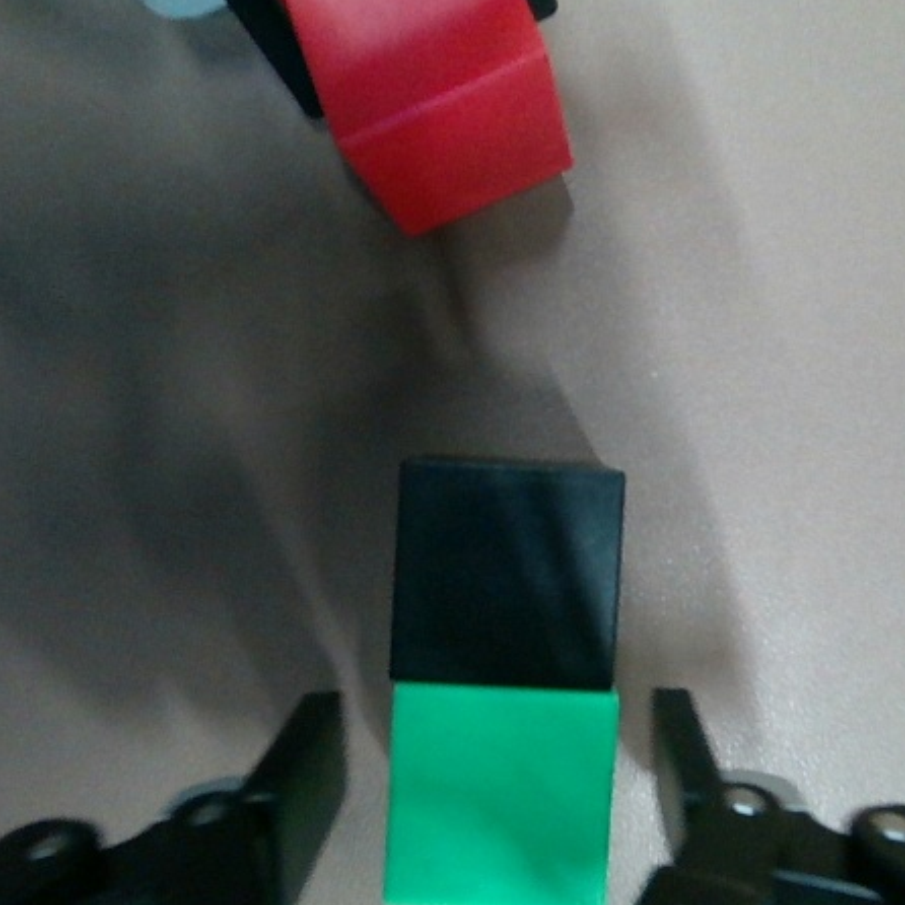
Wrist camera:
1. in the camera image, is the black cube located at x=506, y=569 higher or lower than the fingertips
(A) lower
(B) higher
B
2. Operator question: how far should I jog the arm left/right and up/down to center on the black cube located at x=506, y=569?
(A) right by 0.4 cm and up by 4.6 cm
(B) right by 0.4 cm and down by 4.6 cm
A
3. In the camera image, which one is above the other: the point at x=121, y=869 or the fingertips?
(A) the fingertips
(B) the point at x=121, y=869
A
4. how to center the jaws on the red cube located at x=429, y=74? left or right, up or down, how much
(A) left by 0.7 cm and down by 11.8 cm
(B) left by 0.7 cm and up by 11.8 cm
B
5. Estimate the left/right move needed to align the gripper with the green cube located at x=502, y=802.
right by 0.4 cm
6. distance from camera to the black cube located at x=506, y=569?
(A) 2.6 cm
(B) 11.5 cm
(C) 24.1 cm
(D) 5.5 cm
B
